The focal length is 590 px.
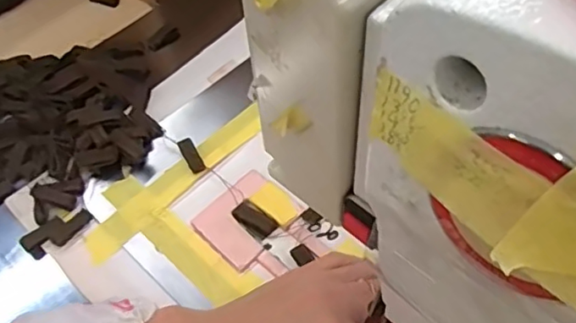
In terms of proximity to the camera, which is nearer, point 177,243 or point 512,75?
point 512,75

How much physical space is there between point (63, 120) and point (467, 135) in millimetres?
366

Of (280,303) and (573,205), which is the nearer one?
(573,205)

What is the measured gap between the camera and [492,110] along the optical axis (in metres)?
0.128

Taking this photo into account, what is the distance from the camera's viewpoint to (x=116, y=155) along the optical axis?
409 millimetres

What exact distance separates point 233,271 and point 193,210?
0.177 feet

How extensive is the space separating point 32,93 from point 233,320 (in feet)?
0.876

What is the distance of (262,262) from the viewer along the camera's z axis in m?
0.372

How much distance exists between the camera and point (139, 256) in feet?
1.244

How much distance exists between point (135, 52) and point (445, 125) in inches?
15.92

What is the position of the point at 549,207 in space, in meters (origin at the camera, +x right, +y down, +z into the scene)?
(0.057, 0.010, 0.128)

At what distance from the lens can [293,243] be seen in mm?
376

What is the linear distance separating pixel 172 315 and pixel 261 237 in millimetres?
89

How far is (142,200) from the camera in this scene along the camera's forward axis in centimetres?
40.4

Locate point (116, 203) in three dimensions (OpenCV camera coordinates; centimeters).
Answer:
(-11.8, 2.9, 40.5)

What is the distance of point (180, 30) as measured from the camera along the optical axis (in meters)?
0.506

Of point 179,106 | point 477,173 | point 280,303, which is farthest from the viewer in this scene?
point 179,106

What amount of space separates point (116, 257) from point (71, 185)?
0.068 metres

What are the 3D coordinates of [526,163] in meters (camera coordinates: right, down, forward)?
(0.051, 0.000, 0.127)

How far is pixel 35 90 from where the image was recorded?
0.462 meters

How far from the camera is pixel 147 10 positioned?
0.533m

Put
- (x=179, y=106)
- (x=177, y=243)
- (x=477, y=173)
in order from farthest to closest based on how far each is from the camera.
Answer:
(x=179, y=106), (x=177, y=243), (x=477, y=173)
